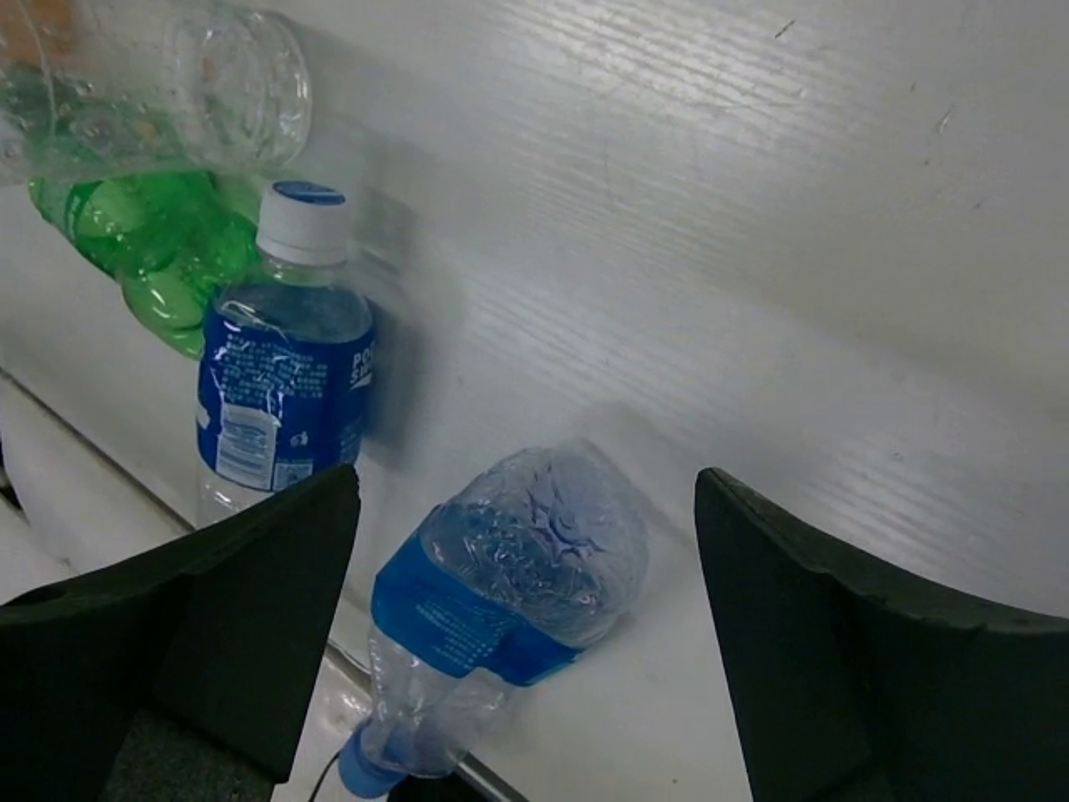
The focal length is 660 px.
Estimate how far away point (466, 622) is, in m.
0.251
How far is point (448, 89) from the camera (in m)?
0.225
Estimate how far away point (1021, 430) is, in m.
0.170
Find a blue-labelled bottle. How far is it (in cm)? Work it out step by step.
Location: (284, 385)
Endpoints: (203, 351), (370, 358)
Apparent size = sqrt((370 - 203)^2 + (358 - 351)^2) = 167 px
Physical size ≈ 5.9 cm
Depth = focal length * physical size / apparent size = 660 * 5.9 / 167 = 23.3 cm
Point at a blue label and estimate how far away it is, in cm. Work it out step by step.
Location: (458, 630)
Endpoints: (381, 570), (536, 681)
Apparent size = sqrt((536 - 381)^2 + (681 - 570)^2) = 191 px
Physical size ≈ 7.9 cm
Depth = focal length * physical size / apparent size = 660 * 7.9 / 191 = 27.3 cm
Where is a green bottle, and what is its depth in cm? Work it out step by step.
Location: (157, 233)
Endpoints: (109, 275), (209, 182)
Apparent size = sqrt((209 - 109)^2 + (275 - 182)^2) = 137 px
Physical size ≈ 5.6 cm
Depth = focal length * physical size / apparent size = 660 * 5.6 / 137 = 27.0 cm
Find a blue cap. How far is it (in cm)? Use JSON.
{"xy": [358, 769], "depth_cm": 31.9}
